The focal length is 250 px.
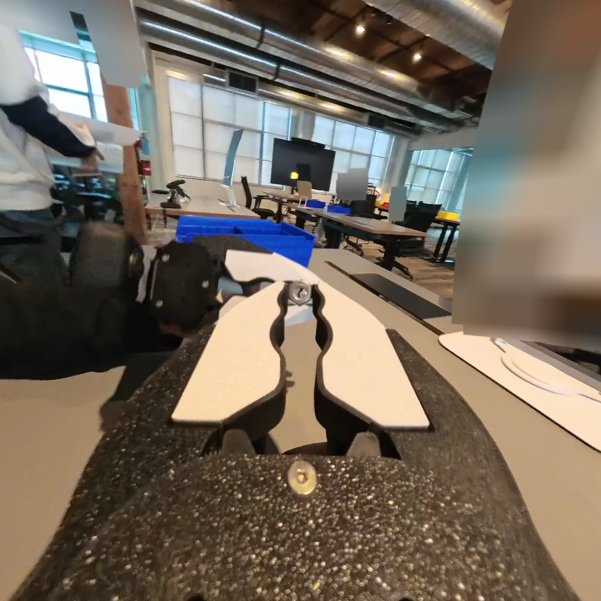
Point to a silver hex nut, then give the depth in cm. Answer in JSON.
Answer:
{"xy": [299, 291], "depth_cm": 14.1}

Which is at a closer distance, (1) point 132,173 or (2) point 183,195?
(2) point 183,195

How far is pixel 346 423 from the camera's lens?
0.225 ft

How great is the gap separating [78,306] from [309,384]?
260mm

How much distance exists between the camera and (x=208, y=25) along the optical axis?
346.9 centimetres

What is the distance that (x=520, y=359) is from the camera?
1.241ft

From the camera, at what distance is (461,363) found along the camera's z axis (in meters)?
0.37

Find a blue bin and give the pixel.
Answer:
[247, 234]

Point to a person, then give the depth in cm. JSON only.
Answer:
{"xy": [23, 169], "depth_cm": 91.2}

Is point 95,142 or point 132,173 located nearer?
point 95,142

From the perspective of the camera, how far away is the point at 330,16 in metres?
3.57

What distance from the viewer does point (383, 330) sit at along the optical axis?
0.09 m

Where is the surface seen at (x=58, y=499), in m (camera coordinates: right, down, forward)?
(-0.161, 0.133, 0.168)

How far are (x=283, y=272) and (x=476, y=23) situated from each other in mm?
4033

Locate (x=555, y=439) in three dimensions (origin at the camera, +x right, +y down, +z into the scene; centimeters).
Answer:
(26.7, 14.6, 26.4)

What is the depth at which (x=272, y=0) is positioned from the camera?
3.61m

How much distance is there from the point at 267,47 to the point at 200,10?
3.206ft

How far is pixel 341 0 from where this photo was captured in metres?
3.24

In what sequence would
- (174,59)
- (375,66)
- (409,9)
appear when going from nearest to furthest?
(409,9) → (375,66) → (174,59)

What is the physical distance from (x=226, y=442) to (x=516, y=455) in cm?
31.2
